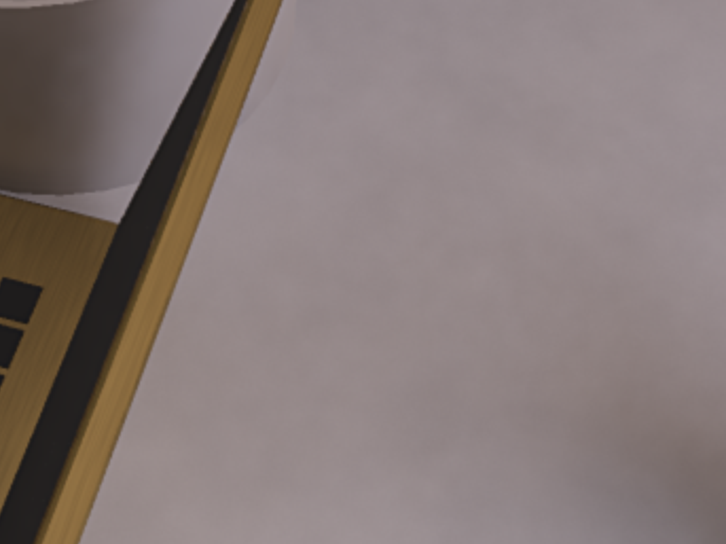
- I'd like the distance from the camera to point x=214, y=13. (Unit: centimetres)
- roughly 53.3 centimetres
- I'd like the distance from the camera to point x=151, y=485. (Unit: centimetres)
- roughly 52.6 centimetres
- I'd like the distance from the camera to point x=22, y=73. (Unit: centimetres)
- roughly 51.8 centimetres
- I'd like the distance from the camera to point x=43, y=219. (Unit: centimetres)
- roughly 56.7 centimetres
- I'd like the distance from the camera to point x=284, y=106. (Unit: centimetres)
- roughly 61.5 centimetres
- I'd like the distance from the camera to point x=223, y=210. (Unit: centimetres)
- roughly 58.7 centimetres
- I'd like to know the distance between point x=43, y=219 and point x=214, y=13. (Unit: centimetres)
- roughly 10.5 centimetres
